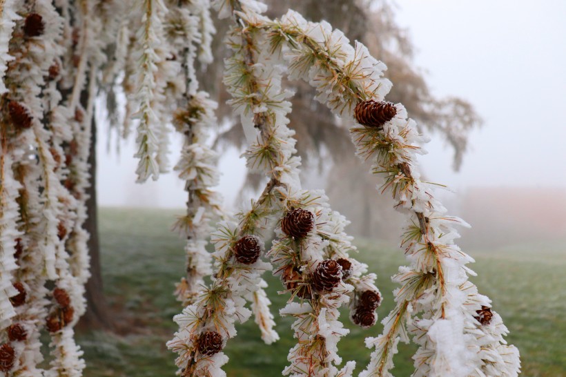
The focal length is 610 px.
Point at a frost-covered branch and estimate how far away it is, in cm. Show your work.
Location: (415, 199)
Endpoints: (299, 14), (473, 373)
Apparent size = √((473 − 299)² + (373 − 14)²) = 399 px
Actual size ≈ 27.8 cm
Distance from the camera = focal length × actual size ÷ apparent size = 610 × 27.8 ÷ 399 = 42.5 cm
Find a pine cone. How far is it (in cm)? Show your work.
Location: (374, 113)
Endpoints: (354, 114), (396, 112)
Apparent size = √((396 − 354)² + (114 − 112)²) = 42 px
Actual size ≈ 3.0 cm
Distance from the camera = focal length × actual size ÷ apparent size = 610 × 3.0 ÷ 42 = 43.6 cm
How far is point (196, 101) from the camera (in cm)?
59.0
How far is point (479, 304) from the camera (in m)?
0.406
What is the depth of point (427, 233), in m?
0.421
